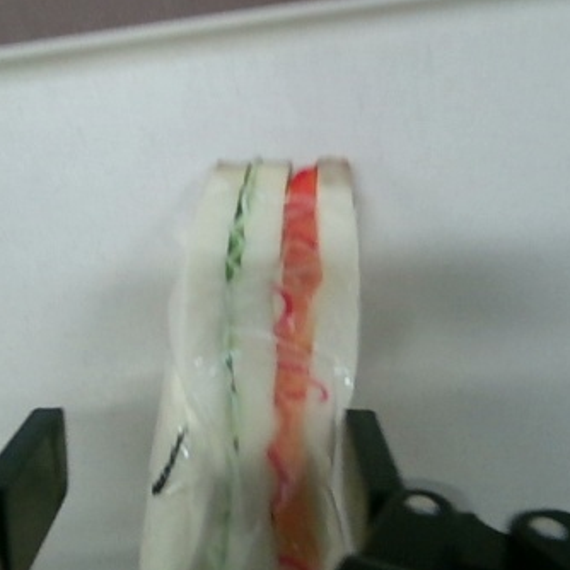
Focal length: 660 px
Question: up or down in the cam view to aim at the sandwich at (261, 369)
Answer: up

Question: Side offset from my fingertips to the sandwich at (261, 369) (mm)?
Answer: 13mm right

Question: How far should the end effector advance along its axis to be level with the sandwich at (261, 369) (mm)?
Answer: 15mm

